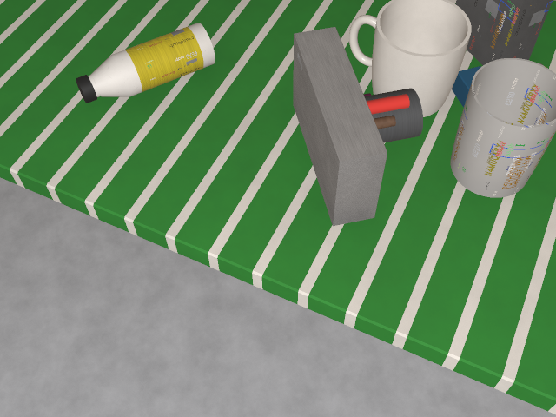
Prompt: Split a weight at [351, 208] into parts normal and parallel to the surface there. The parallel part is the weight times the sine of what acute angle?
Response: 90 degrees

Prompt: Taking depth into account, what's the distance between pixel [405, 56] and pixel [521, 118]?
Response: 5.6 in

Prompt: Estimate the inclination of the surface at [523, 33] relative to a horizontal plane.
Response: 90 degrees

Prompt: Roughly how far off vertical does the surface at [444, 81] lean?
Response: 3 degrees

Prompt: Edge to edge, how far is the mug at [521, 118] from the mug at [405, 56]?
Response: 1.6 in

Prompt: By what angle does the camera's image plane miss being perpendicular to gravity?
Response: 34 degrees

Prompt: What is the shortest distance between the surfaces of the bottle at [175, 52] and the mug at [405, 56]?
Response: 6.2 in

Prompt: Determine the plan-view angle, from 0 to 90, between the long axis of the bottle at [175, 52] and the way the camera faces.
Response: 61 degrees

